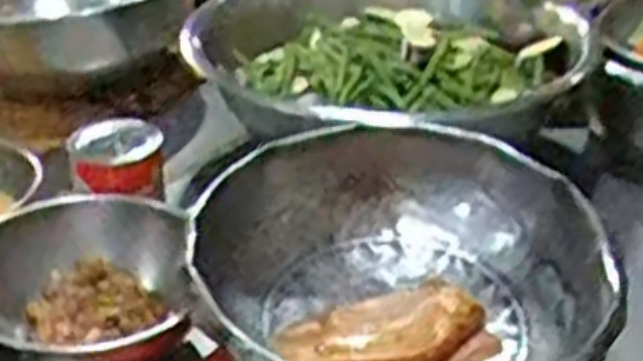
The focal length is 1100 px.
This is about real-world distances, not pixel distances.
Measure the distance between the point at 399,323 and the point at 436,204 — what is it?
14.3 centimetres

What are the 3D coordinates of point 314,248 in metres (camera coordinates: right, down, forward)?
(-0.005, 0.050, 0.823)

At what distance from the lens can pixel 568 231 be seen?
777 millimetres

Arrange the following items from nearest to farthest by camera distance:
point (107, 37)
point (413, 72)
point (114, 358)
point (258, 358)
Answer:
point (258, 358) → point (114, 358) → point (413, 72) → point (107, 37)

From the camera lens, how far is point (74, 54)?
3.816 feet

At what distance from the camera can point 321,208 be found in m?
0.829

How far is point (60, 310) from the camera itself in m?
0.817

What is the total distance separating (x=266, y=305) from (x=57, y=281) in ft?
0.573

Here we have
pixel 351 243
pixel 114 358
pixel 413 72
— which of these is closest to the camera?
pixel 114 358

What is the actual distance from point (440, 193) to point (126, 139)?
25.8cm

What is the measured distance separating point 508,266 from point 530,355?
0.280 feet

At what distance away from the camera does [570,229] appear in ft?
2.549

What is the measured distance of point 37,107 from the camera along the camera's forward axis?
1.210 metres

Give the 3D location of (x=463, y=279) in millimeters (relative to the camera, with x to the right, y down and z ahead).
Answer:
(107, 75, 828)

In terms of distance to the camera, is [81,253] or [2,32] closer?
[81,253]

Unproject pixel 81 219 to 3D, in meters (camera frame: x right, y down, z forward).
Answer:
(-0.186, 0.030, 0.854)

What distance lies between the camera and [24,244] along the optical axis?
871mm

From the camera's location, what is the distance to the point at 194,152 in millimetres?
1151

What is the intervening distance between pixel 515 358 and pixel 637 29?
488 millimetres

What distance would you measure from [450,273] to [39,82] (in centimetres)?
56.3

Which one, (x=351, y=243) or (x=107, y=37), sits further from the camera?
(x=107, y=37)

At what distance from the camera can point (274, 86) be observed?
0.946m

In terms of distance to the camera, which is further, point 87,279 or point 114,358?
point 87,279
